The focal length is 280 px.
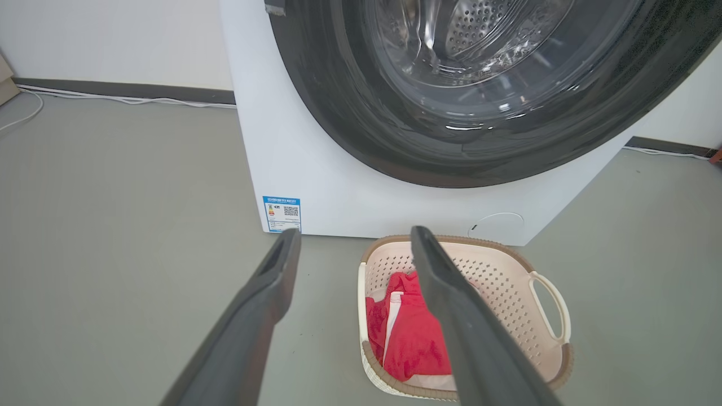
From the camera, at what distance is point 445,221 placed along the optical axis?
1.899 ft

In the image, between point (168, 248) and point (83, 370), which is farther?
point (168, 248)

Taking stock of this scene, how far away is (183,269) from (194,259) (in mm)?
26

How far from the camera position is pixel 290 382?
0.44 meters

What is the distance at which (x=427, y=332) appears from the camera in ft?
1.40

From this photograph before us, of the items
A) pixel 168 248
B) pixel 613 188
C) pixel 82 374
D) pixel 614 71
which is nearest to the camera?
pixel 614 71

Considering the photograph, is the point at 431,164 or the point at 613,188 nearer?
the point at 431,164

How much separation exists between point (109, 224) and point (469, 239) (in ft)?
2.51

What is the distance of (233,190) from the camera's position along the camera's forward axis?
27.94 inches

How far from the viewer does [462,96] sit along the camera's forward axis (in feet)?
1.25

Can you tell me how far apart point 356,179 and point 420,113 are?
161 mm

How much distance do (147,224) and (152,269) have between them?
12.6 centimetres

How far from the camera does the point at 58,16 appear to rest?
0.77m

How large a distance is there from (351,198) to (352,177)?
53 millimetres

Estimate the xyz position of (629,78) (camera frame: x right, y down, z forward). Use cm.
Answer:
(33.2, -14.5, 32.1)

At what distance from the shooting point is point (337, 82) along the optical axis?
33.7cm

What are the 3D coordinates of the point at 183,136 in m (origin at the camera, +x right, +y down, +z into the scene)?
(-0.533, -0.186, 0.838)

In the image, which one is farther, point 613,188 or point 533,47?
point 613,188

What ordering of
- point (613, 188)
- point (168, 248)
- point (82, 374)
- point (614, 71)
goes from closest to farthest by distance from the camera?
1. point (614, 71)
2. point (82, 374)
3. point (168, 248)
4. point (613, 188)

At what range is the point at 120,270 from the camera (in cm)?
53.8

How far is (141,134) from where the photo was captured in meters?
0.83

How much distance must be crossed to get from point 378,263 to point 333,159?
0.20 metres

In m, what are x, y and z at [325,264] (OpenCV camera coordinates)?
(-0.069, 0.143, 0.587)
